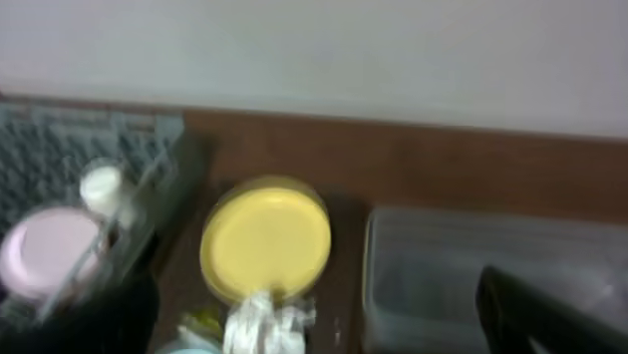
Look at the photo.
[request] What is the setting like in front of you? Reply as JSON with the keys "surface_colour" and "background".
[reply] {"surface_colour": "brown", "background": "plain pale wall"}
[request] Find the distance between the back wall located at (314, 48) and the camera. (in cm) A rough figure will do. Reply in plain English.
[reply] The camera is 55 centimetres from the back wall located at (314, 48).
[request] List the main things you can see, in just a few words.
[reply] Yellow round item, grey bin-like container, grey rack, pink round item, white item, whitish crinkled item
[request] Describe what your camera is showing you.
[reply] The view is blurry and shows a brown surface in front of a pale, plain wall. A round yellow item sits near the middle with something whitish and crinkled-looking just below it, a grey rack-like container holding pink and white items is on the left, and a grey bin-like container is on the right. Dark shapes, probably your gripper's fingers, show at the lower edges.
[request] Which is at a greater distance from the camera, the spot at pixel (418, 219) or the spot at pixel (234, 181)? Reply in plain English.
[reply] That would be the spot at pixel (234, 181).
